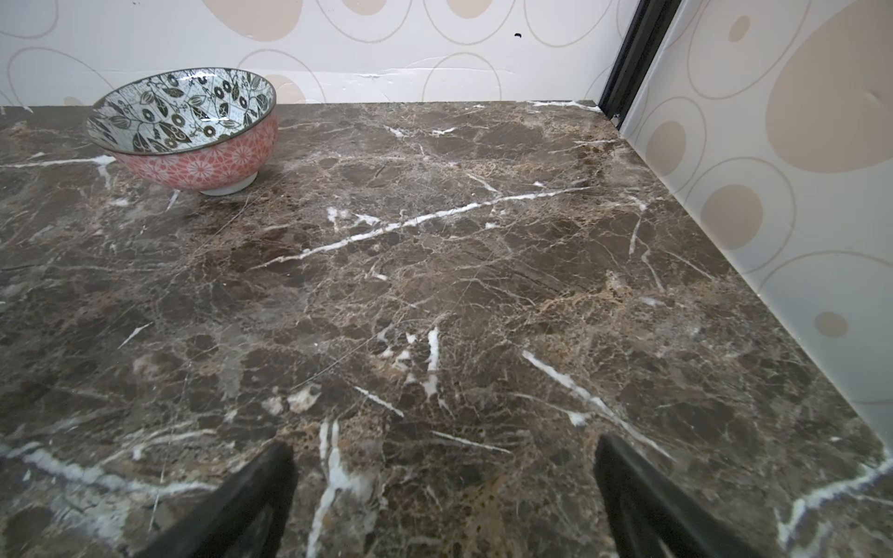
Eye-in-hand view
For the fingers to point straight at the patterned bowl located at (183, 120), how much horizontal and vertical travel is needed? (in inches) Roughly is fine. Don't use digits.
left nine inches; up three inches
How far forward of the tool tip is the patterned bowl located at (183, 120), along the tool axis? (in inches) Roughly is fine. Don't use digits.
nine inches
